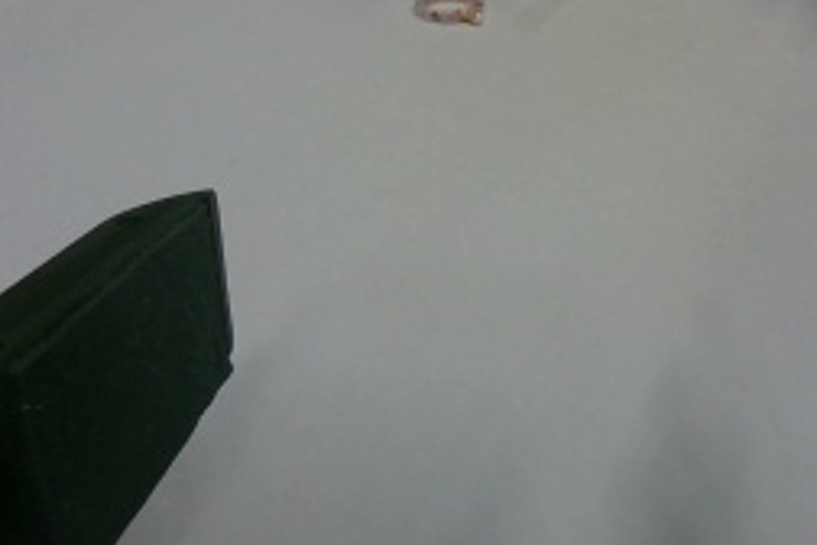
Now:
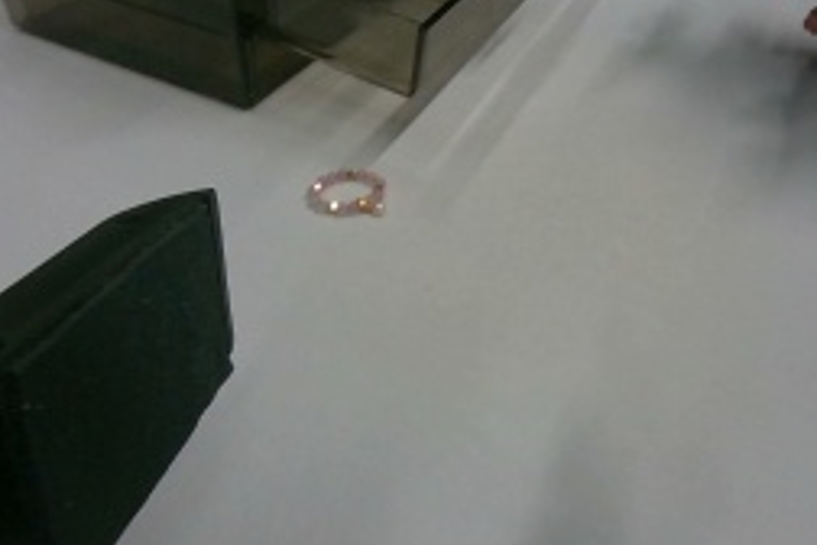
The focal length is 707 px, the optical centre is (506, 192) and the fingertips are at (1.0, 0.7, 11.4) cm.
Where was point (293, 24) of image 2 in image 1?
out of view
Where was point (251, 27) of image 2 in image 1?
out of view
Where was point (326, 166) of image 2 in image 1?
out of view
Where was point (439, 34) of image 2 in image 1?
out of view
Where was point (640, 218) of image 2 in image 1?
[718, 43]
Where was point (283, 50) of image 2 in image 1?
out of view
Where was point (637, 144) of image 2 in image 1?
out of view
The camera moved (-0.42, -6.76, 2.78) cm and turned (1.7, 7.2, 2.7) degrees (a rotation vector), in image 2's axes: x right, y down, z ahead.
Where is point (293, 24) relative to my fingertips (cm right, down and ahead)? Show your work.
Same point in image 1: out of view, so can't triangulate
Depth ≈ 27.4 cm
Right of the camera = (x - centre x) × depth / focal length = (293 - 506) × 27.4 / 707 = -8.3 cm
Down from the camera = (y - centre y) × depth / focal length = (24 - 192) × 27.4 / 707 = -6.5 cm
From the fingertips = (right, down, depth) - fingertips = (-8.3, -6.5, 27.4) - (1.0, 0.7, 11.4) = (-9.3, -7.2, 16.0) cm
If I closed now, would that point be between the fingertips? no
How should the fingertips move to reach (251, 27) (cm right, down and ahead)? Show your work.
Same point in image 1: out of view, so can't triangulate
Depth ≈ 28.2 cm
Right of the camera = (x - centre x) × depth / focal length = (251 - 506) × 28.2 / 707 = -10.2 cm
Down from the camera = (y - centre y) × depth / focal length = (27 - 192) × 28.2 / 707 = -6.6 cm
From the fingertips = (right, down, depth) - fingertips = (-10.2, -6.6, 28.2) - (1.0, 0.7, 11.4) = (-11.2, -7.3, 16.8) cm
If I closed now, would that point be between the fingertips? no
